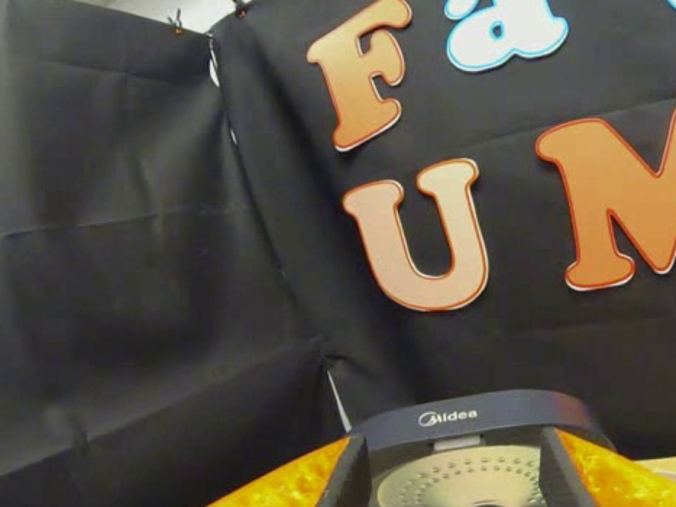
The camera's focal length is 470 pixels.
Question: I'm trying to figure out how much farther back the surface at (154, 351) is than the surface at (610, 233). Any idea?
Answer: 6.9 in

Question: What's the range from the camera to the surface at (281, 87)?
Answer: 43.8 in

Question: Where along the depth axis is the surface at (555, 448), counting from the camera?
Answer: 5.0 in

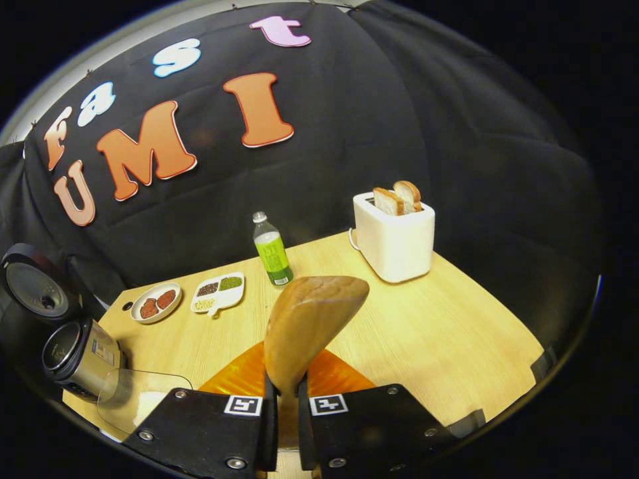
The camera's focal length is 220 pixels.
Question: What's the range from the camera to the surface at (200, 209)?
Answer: 24.4 in

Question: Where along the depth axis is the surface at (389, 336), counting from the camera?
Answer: 12.3 in

